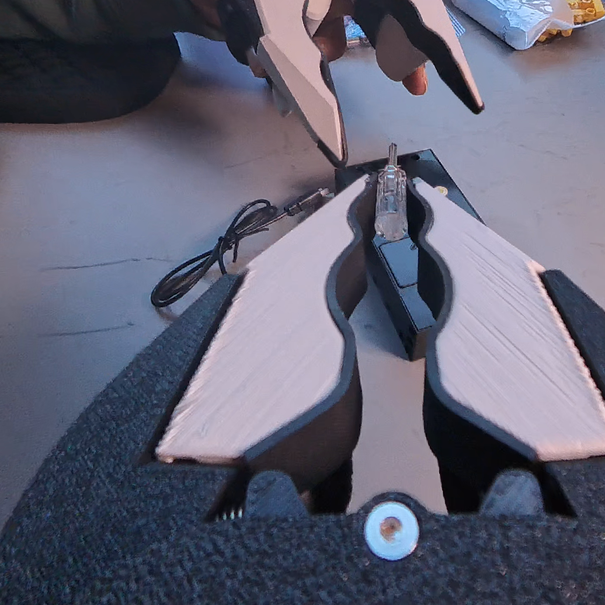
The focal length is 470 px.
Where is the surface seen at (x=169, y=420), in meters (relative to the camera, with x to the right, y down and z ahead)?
(-0.018, 0.016, 0.076)

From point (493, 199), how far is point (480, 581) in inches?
9.33

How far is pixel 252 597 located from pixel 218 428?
0.024 metres

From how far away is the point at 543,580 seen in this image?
49 mm

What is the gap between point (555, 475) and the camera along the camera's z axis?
0.060 m

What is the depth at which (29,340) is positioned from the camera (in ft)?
0.752

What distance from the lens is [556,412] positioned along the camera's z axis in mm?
66

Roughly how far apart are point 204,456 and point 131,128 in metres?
0.290

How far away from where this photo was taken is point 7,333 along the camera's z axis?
23.2cm

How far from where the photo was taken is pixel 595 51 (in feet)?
1.102

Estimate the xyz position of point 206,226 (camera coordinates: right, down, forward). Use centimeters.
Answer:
(-4.8, -4.2, 25.8)

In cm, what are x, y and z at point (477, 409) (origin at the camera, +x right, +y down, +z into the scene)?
(2.6, 1.5, 6.9)

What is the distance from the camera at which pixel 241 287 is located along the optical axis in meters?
0.097

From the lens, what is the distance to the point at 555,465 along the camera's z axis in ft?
0.201

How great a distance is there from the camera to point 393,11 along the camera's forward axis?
0.221 metres
